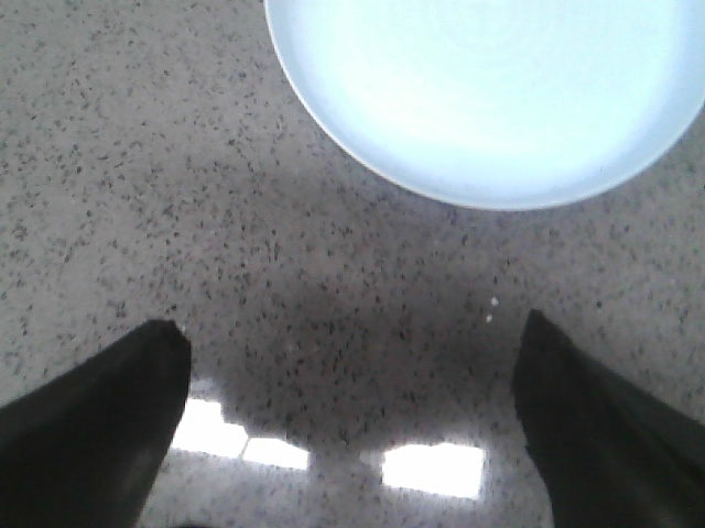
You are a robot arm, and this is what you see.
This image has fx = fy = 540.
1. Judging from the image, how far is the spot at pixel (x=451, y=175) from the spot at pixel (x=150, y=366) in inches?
6.0
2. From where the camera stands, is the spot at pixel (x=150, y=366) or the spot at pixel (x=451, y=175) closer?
spot at pixel (x=150, y=366)
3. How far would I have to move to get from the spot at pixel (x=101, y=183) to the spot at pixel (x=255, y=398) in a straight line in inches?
4.3
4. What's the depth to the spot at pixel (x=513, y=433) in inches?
8.1
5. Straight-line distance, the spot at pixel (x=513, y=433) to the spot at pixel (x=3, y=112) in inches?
9.8
